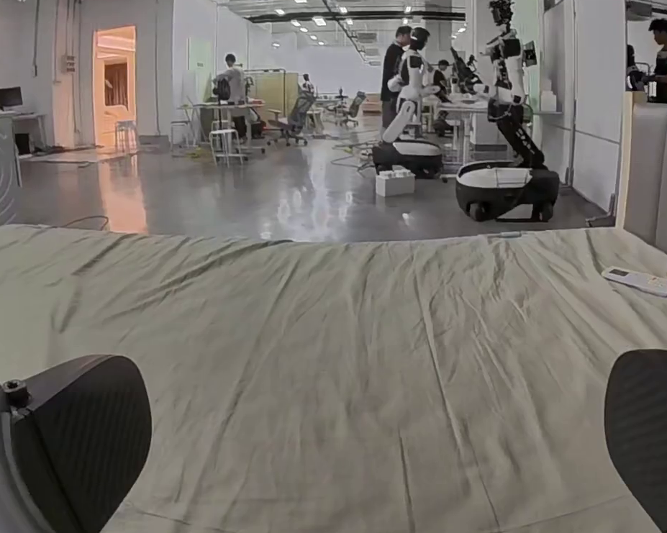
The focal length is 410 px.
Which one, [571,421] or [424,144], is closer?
[571,421]

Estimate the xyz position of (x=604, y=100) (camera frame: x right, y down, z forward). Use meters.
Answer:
(1.880, -1.064, 2.231)

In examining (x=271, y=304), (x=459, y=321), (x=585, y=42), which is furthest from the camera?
(x=585, y=42)

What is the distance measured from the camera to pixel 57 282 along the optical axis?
0.78 meters

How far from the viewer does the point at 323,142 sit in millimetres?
6371

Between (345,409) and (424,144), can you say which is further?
(424,144)

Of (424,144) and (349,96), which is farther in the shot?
(349,96)

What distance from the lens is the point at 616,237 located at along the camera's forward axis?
88.2cm

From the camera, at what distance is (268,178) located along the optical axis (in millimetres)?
4414

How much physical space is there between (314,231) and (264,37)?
5.56m

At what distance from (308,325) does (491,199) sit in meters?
2.16

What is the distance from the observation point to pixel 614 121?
2106mm

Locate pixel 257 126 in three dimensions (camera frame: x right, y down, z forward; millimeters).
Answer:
(-1290, -2234, 6360)

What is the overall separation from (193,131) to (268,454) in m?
6.93

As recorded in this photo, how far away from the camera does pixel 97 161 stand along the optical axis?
543.6 centimetres

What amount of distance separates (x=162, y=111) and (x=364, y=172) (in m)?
4.26

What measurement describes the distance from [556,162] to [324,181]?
91.61 inches

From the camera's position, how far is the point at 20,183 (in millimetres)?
2311

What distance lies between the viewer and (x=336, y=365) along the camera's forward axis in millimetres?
568

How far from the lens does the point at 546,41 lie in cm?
324.6

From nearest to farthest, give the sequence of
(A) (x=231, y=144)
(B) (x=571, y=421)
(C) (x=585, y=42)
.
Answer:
(B) (x=571, y=421) < (C) (x=585, y=42) < (A) (x=231, y=144)

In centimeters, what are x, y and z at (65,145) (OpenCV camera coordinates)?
(-495.5, -185.7, 624.7)

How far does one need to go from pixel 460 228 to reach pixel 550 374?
86.27 inches
